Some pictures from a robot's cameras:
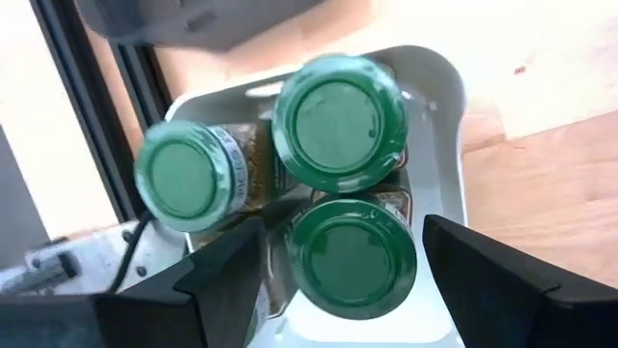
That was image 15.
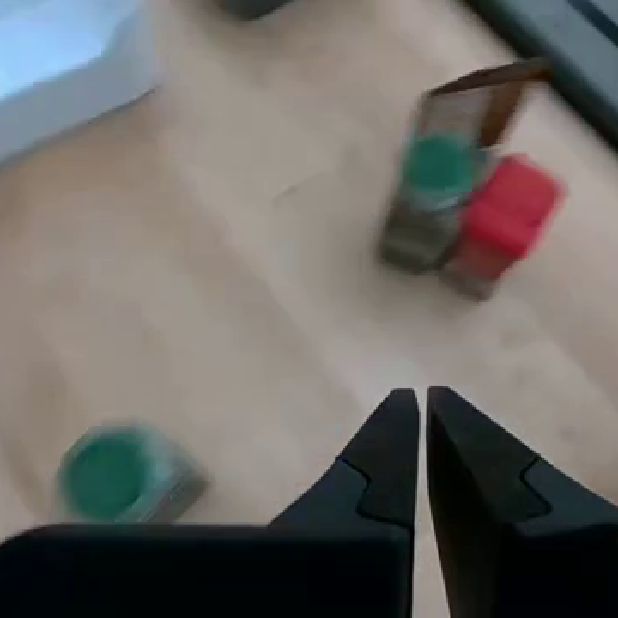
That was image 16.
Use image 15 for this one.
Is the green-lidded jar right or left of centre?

left

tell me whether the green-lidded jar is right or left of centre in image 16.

right

